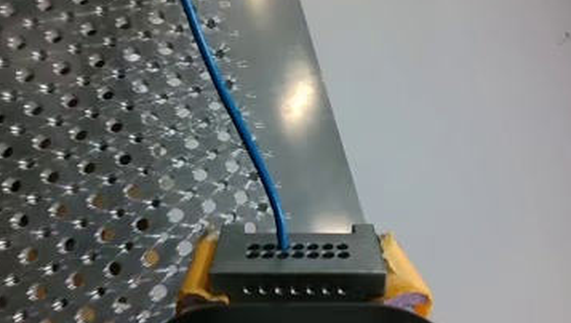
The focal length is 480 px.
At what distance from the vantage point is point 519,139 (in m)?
0.356

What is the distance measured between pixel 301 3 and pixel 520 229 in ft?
0.729

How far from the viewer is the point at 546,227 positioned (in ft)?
1.146

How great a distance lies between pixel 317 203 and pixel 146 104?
12.0cm

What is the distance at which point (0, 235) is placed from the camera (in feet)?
0.859

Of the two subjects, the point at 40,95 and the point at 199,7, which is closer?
the point at 40,95

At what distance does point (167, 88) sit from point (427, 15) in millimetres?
194

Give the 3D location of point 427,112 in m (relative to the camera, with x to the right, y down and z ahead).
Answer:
(0.101, -0.035, 0.344)

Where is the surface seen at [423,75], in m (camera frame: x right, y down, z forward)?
(0.098, -0.061, 0.346)

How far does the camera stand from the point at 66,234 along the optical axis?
26.8cm

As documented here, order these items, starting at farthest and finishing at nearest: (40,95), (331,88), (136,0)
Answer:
(331,88) → (136,0) → (40,95)

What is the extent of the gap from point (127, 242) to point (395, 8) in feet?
0.787

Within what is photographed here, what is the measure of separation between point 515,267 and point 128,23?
0.307 metres

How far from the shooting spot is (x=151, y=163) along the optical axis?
28.4cm

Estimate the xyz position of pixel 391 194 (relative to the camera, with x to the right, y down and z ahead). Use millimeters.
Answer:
(72, 23, 329)

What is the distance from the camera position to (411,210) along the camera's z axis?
33.0 centimetres

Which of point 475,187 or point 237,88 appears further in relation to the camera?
point 475,187

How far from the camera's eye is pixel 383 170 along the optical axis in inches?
12.99

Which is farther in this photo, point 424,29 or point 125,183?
point 424,29

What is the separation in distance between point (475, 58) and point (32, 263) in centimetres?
32.1

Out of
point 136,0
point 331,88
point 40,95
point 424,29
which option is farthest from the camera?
point 424,29

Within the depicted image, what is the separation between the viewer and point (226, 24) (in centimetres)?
31.0

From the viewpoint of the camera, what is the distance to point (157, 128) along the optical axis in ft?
0.946
